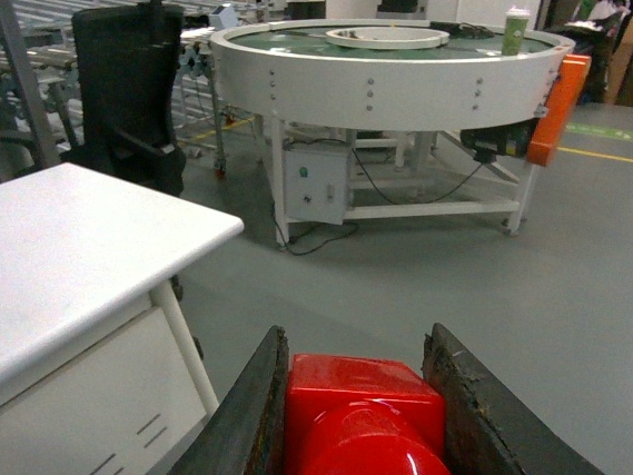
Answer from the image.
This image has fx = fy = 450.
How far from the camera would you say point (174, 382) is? 81.7 cm
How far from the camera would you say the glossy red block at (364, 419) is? 7.5 cm
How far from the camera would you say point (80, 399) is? 67.1 cm
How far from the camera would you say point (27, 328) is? 49.2 cm
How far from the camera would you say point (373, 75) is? 155.5 cm
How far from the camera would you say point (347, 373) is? 9.1 cm
